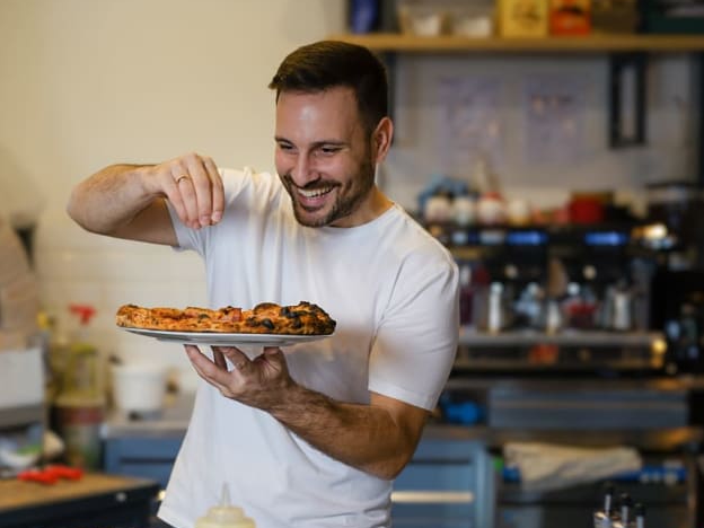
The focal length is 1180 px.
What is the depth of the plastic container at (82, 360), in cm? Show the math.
Edges: (85, 303), (85, 401)
True size: about 37.4 cm
Size in pixels = 401 - 303 = 98 px
Depth = focal length * true size / size in pixels = 1180 * 37.4 / 98 = 450.3 cm
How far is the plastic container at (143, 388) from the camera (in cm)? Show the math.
Edges: (112, 387), (166, 387)
True size: about 19.9 cm
Size in pixels = 166 - 112 = 54 px
Depth = focal length * true size / size in pixels = 1180 * 19.9 / 54 = 434.9 cm
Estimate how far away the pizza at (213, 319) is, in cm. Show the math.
Edges: (116, 318), (332, 318)
True size: about 33.2 cm
Size in pixels = 332 - 116 = 216 px
Depth = focal length * true size / size in pixels = 1180 * 33.2 / 216 = 181.4 cm
